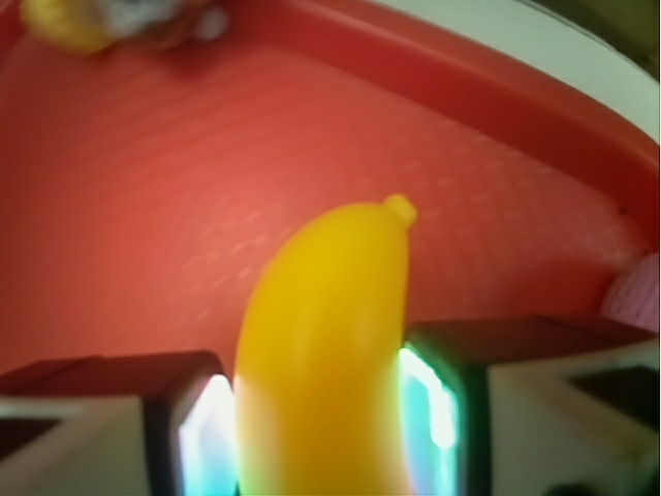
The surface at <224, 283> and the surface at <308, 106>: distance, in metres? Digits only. 0.066
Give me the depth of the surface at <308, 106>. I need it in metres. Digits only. 0.115
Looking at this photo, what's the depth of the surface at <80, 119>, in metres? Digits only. 0.121
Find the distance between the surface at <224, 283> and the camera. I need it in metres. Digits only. 0.112
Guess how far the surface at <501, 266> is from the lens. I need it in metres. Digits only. 0.106
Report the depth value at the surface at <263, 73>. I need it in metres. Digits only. 0.117
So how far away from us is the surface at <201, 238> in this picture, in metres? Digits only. 0.114
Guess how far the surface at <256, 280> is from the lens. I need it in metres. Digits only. 0.111
